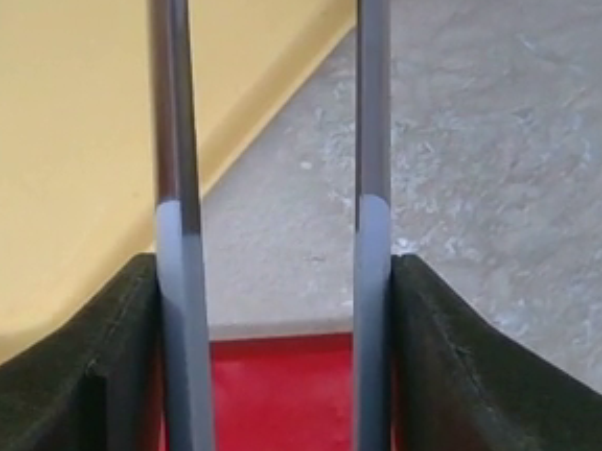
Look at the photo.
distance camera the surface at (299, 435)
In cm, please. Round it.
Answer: About 31 cm.
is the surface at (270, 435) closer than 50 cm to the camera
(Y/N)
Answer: Y.
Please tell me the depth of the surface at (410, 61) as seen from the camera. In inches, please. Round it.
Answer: About 10 in.
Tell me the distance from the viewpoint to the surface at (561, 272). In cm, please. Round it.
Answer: About 30 cm.
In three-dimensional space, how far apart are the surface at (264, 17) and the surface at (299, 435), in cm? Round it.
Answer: About 14 cm.
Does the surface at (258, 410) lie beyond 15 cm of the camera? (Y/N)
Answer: Y.
